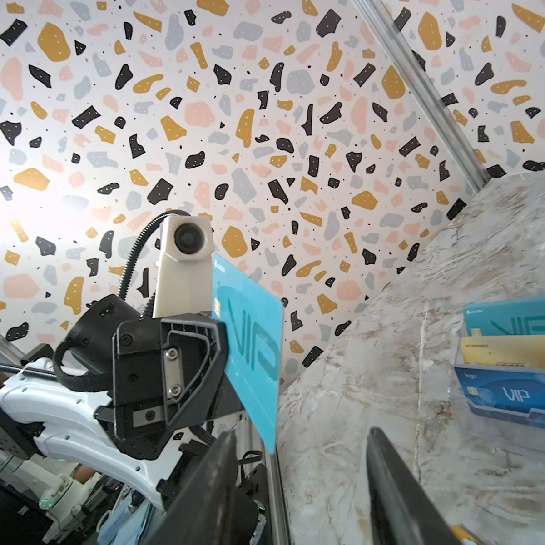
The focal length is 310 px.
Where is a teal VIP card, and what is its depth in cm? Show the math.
Pixel: (517, 316)
Edge pixels: (506, 300), (510, 334)
Span in the image = √((510 − 506)² + (334 − 300)²) = 34 px
Real span ≈ 3.3 cm
Depth = focal length × real span / span in the image = 310 × 3.3 / 34 = 30.1 cm
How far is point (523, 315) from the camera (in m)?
0.306
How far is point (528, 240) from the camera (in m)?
0.477
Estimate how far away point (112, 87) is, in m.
0.628
